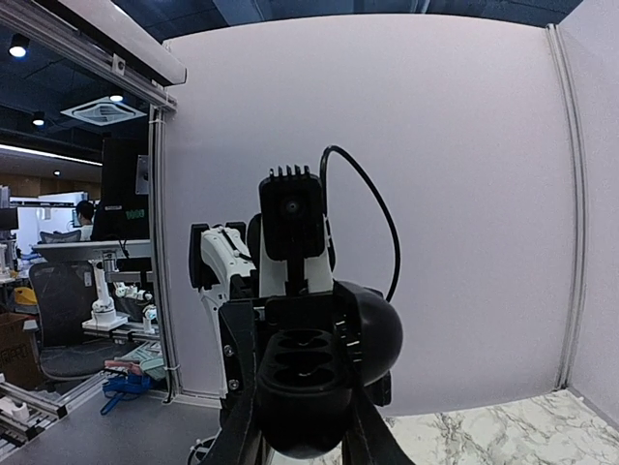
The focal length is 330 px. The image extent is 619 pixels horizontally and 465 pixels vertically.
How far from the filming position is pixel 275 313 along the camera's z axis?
19.2 cm

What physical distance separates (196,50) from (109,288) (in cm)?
100.9

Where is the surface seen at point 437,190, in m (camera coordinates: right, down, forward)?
(0.293, -0.086, 0.671)

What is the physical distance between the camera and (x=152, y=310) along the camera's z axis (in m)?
1.150

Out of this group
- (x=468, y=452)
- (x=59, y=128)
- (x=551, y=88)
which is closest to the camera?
(x=468, y=452)

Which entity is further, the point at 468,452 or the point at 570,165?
the point at 570,165

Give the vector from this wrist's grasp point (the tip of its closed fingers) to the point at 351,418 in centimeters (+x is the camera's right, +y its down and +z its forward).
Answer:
(1.1, -0.6, -2.2)

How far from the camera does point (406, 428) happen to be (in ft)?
1.912

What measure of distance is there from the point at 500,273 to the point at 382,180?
34.9cm

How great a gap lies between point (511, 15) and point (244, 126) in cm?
316.1

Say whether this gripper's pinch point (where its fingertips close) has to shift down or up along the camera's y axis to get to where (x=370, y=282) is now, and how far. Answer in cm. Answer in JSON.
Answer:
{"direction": "down", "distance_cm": 5.8}

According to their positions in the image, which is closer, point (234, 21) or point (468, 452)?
point (468, 452)

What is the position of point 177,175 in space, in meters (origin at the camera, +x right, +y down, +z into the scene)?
(-0.288, -0.128, 0.735)

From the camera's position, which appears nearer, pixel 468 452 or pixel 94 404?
pixel 468 452

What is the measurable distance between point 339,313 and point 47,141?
555.9cm

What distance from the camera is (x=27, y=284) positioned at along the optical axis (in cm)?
238.1

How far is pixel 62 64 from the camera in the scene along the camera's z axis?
2768 mm

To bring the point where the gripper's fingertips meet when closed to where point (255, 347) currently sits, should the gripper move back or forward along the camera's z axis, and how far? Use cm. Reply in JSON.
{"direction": "forward", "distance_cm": 7.2}

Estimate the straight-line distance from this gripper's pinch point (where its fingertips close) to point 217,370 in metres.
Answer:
0.745

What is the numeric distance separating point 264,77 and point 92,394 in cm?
90.1

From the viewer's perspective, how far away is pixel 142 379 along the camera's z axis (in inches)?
29.21

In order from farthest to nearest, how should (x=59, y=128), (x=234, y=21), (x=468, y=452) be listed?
(x=59, y=128), (x=234, y=21), (x=468, y=452)

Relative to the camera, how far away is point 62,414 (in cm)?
55.7

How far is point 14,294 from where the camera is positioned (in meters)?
2.212

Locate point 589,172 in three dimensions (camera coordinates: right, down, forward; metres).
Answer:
(0.705, -0.141, 0.593)

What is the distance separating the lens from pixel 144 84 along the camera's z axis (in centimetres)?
59.5

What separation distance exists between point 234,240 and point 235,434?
0.431 m
